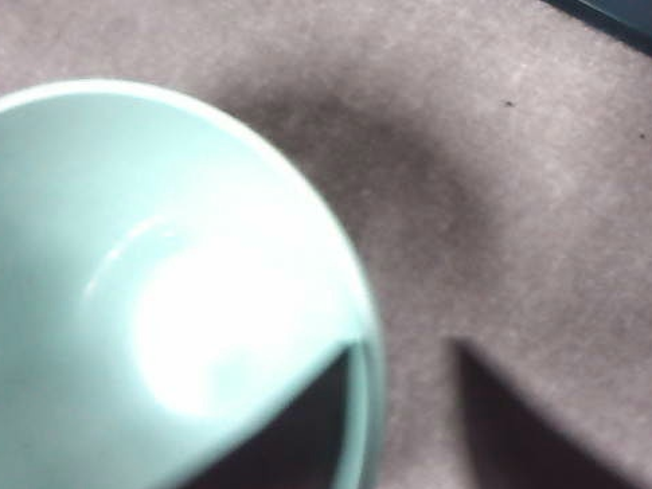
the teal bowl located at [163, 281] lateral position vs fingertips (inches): 2.5 left
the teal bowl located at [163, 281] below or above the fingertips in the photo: above
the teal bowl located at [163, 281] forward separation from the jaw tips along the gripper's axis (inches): 1.5
